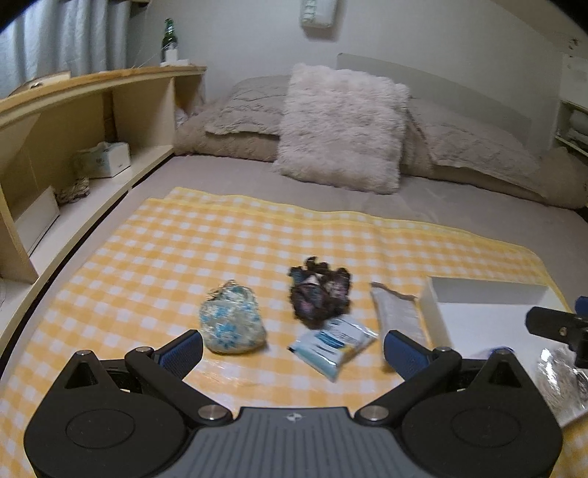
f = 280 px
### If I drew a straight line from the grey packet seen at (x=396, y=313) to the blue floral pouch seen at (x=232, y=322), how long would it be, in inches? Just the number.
8.5

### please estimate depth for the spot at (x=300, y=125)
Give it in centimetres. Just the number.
67.8

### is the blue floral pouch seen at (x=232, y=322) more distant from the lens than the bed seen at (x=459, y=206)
No.

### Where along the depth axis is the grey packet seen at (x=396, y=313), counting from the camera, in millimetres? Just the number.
351

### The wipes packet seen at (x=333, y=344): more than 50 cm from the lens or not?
No.

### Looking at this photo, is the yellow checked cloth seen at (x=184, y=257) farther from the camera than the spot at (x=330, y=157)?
No.

